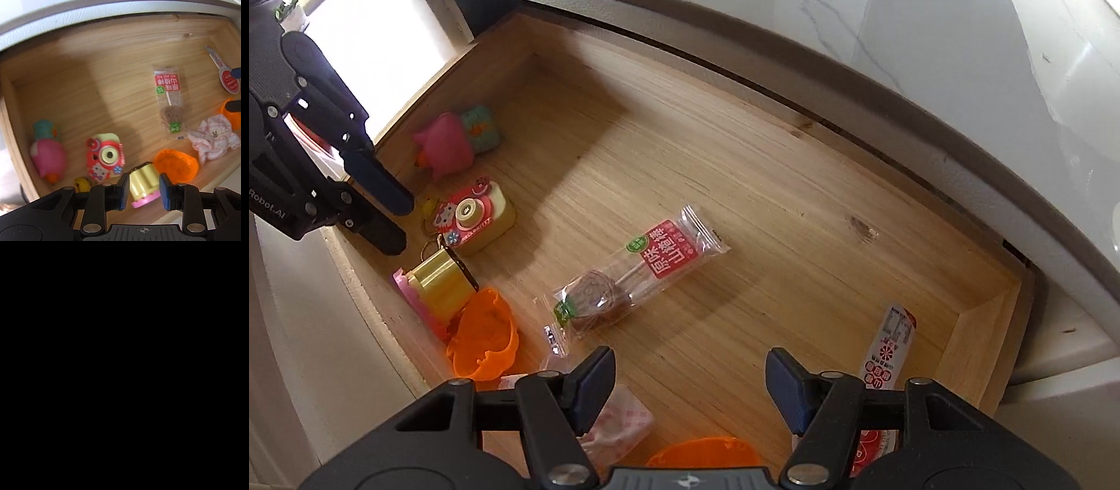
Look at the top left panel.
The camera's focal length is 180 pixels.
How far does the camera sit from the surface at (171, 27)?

24.6 centimeters

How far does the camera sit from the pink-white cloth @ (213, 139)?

22.7 centimeters

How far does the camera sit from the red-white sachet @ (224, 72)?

29.7 centimeters

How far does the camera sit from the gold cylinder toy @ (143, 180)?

18.3 centimeters

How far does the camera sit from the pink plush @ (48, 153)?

17.4 centimeters

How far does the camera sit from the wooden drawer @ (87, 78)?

23.9 centimeters

